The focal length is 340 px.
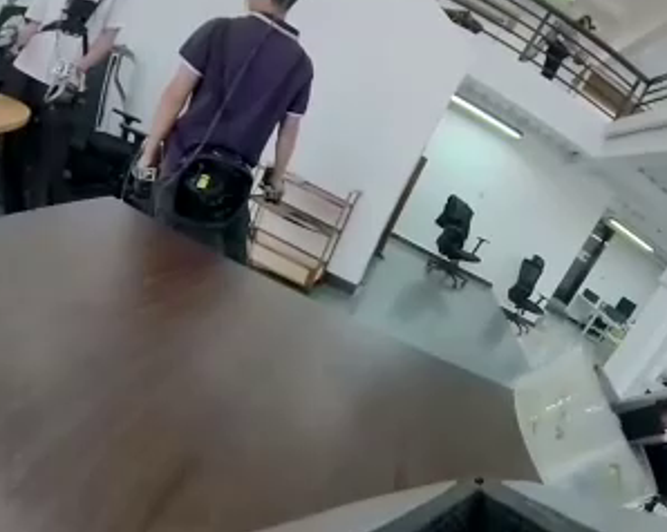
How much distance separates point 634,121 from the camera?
2651 millimetres

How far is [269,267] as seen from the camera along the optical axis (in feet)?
8.849

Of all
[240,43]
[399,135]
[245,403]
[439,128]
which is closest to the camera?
[245,403]

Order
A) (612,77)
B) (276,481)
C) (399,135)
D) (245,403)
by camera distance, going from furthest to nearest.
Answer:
(612,77), (399,135), (245,403), (276,481)

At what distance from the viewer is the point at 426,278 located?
4496 millimetres

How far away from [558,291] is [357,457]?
6.323 meters

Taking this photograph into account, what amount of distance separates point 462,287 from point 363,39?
3.659m

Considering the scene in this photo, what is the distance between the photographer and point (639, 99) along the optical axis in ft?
10.420

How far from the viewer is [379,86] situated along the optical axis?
8.260 ft

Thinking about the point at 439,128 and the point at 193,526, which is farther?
the point at 439,128

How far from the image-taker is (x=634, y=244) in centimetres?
466.1

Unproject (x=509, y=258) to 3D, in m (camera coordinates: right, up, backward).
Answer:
(2.941, 0.209, -5.269)

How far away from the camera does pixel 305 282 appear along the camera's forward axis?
8.602 feet

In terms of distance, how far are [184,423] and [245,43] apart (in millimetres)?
1185

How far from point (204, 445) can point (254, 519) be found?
0.100 metres

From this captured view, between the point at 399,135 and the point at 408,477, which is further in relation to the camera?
the point at 399,135

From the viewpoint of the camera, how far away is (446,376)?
2.170 feet

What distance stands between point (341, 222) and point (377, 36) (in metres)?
1.450

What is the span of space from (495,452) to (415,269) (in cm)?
432.3

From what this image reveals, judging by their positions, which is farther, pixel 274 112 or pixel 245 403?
pixel 274 112

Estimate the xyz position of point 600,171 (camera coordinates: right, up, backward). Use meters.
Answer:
(4.093, 1.755, -4.267)

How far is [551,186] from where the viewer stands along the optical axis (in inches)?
190.13

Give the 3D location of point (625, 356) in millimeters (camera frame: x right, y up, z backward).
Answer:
(1906, -575, -1618)
